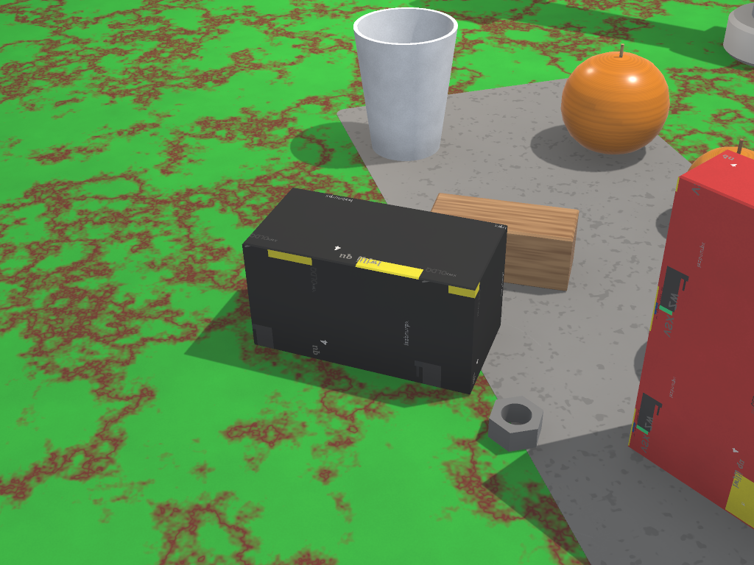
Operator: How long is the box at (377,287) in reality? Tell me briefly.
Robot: 5.9 inches or so.
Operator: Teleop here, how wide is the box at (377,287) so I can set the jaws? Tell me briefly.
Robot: Close to 3.8 inches.
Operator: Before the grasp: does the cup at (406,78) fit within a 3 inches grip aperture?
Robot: yes
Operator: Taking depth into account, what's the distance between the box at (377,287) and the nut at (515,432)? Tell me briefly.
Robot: I'd say 4.1 inches.
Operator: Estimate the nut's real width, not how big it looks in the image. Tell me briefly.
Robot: 1.1 inches wide.
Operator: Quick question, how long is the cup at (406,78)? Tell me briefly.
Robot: Approximately 4.8 inches.
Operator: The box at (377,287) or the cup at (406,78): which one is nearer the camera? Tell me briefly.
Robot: That's the box.
